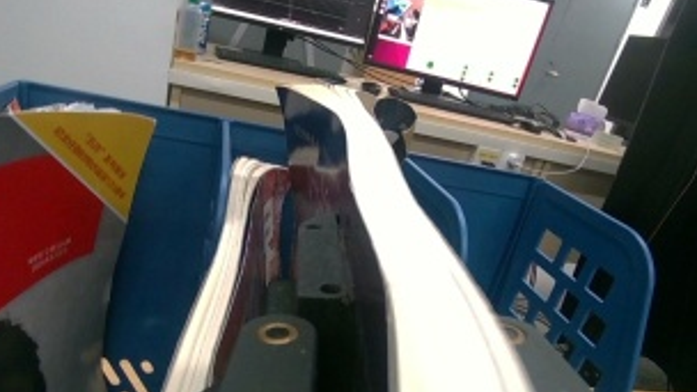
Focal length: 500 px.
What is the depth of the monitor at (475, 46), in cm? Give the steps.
True span: about 61.3 cm
Edges: (374, 20), (532, 61)
Span in the image = sqrt((532 - 374)^2 + (61 - 20)^2) = 163 px
Distance from the camera = focal length * true span / span in the image = 500 * 61.3 / 163 = 188.0 cm
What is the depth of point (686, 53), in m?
1.230
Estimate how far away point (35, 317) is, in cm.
18.2
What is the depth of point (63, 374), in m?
0.210
